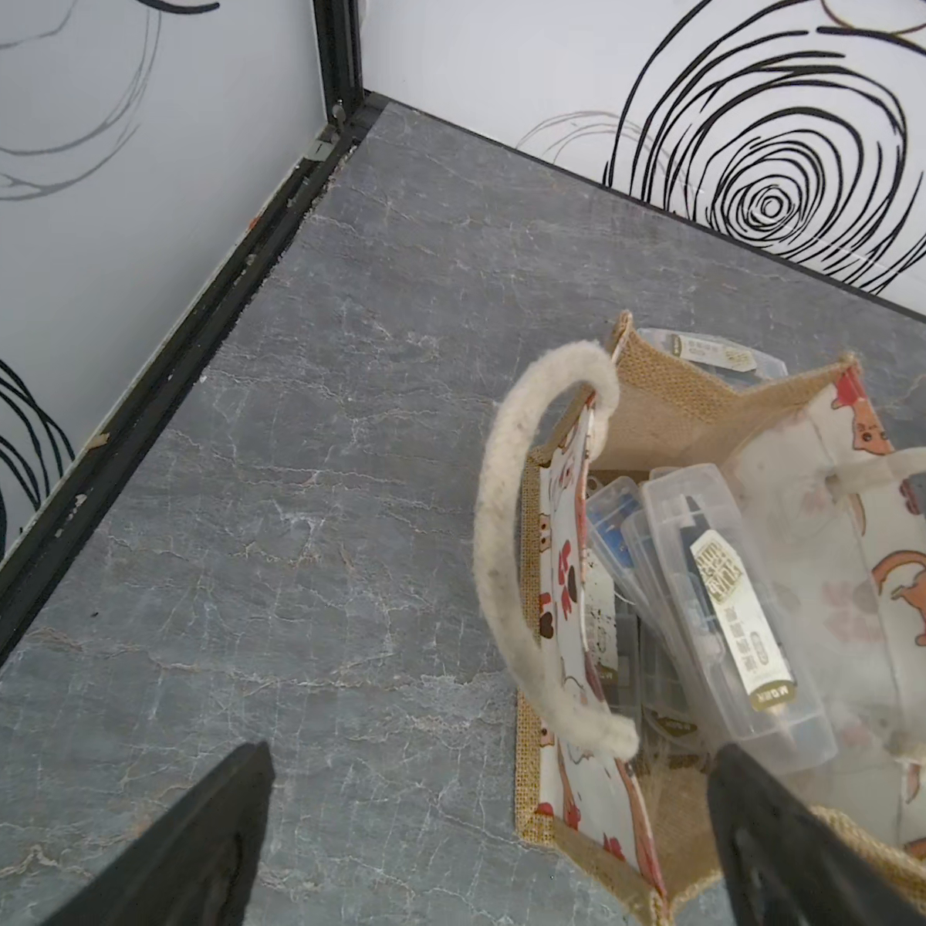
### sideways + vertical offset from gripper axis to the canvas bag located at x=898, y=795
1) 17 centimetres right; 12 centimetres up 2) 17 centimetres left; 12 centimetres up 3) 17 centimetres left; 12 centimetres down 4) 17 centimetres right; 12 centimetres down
4

